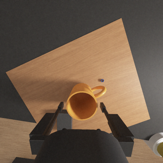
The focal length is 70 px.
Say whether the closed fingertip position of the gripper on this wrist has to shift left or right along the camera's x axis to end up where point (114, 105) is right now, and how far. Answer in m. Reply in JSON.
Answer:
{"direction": "right", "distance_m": 0.118}

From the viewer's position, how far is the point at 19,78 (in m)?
0.23

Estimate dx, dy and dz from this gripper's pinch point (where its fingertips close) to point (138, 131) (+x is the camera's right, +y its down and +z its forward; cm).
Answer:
(22.3, 14.3, 11.3)

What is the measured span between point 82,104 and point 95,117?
83 mm

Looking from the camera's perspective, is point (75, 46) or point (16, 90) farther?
point (16, 90)

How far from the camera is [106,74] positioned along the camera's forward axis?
0.756 feet

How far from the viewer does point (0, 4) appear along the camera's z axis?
0.649 ft

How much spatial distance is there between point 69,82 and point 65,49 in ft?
0.35

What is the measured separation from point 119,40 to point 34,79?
303 mm

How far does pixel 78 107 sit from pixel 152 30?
324mm

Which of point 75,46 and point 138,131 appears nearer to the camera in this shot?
point 75,46

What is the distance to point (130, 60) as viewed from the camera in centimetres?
22.3

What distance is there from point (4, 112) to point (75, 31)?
384 millimetres

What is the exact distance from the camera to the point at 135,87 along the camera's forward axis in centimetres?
23.8

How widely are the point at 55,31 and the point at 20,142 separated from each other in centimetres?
201.7

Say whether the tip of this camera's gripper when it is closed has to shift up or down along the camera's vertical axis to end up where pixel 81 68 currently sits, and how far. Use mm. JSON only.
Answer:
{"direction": "up", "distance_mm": 95}

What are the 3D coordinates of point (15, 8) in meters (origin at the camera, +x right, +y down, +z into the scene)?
(-0.190, -0.212, 0.199)

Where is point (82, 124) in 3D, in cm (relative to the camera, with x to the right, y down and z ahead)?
(0.4, 16.4, 26.4)

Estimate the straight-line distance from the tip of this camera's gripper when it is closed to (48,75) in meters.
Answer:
0.15

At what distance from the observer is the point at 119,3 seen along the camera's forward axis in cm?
19.7

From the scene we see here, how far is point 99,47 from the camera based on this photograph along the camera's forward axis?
216 millimetres

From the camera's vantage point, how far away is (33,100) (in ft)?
0.81

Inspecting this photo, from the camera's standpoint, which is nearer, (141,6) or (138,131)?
(141,6)

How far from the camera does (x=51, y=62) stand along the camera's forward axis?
0.22m

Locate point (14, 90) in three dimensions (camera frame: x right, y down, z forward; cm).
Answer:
(-23.6, 3.0, 24.2)
